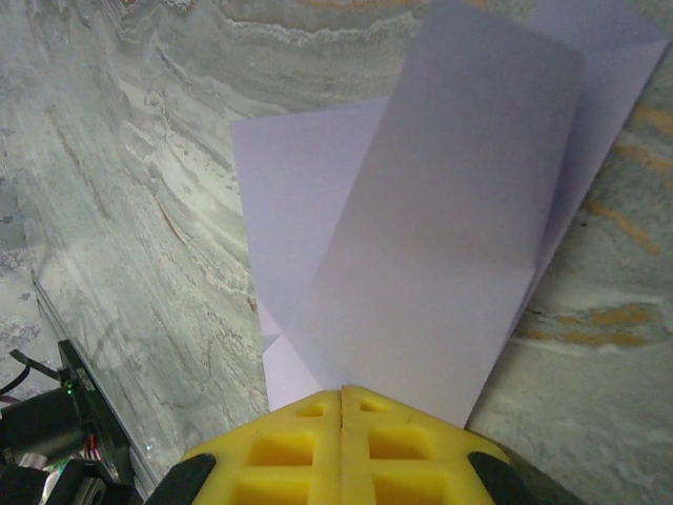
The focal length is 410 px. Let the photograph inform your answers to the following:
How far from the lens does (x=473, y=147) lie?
0.199ft

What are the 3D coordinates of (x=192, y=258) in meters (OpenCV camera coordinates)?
(-0.052, 0.002, 0.146)

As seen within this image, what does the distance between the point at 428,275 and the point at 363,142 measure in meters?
0.027

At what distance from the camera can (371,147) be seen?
75mm

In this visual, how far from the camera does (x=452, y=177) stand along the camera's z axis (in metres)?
0.064

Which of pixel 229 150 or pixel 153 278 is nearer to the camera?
pixel 229 150

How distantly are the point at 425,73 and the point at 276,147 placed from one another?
0.141 feet

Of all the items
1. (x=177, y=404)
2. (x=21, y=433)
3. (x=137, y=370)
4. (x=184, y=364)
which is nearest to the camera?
(x=184, y=364)

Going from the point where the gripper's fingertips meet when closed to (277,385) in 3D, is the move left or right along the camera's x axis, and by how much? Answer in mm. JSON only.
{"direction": "left", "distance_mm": 19}

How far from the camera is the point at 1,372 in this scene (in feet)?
1.957

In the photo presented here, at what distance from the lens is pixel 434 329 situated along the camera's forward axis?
7.3 centimetres

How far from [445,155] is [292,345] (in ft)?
0.214

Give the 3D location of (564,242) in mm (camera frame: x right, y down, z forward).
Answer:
(30, -1, 54)

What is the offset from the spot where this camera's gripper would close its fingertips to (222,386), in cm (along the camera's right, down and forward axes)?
(-4.4, 1.4, 5.8)

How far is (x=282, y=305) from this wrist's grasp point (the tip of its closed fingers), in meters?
0.030

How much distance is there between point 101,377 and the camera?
1.109 feet

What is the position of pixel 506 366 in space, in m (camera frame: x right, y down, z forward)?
(0.026, 0.018, 0.064)

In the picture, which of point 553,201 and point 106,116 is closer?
point 553,201

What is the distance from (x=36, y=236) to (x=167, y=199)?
427 mm

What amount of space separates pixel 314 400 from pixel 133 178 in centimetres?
14.0

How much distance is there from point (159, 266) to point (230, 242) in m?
0.069

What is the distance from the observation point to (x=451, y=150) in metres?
0.063

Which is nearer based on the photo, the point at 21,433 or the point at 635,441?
the point at 635,441

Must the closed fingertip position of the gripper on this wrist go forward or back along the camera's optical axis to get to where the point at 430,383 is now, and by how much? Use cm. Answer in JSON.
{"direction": "back", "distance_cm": 1.7}

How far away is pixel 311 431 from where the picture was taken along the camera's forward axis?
0.071 meters

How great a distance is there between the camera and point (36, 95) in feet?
0.973

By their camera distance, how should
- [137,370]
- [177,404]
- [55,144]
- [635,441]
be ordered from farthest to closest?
[55,144], [137,370], [177,404], [635,441]
